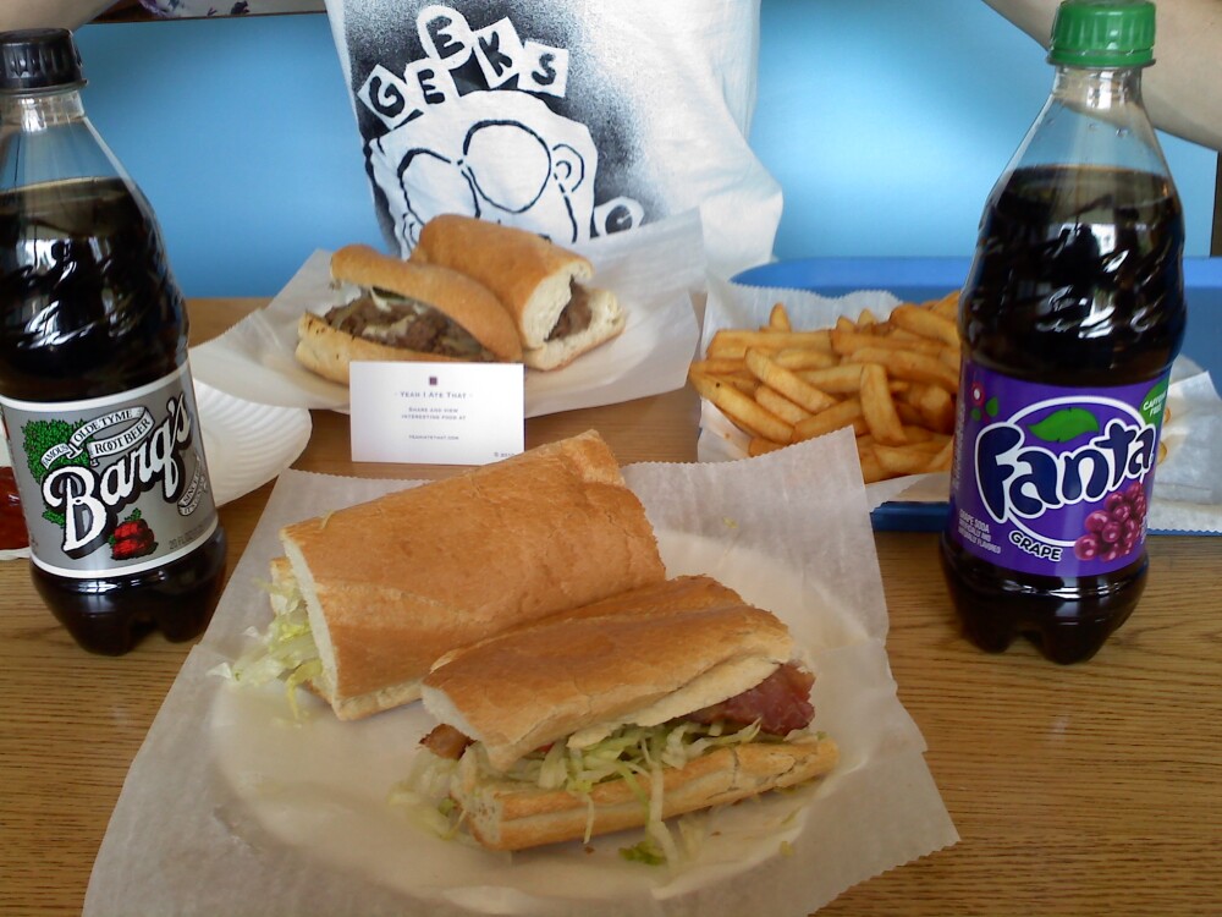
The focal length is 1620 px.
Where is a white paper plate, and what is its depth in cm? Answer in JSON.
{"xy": [247, 440], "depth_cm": 70.9}
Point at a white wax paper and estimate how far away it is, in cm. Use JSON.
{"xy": [579, 384], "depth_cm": 79.6}
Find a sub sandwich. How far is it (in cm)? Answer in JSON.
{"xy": [449, 571], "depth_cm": 53.9}
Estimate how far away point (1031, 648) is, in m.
0.56
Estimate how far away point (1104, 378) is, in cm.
51.2
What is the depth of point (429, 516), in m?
0.55
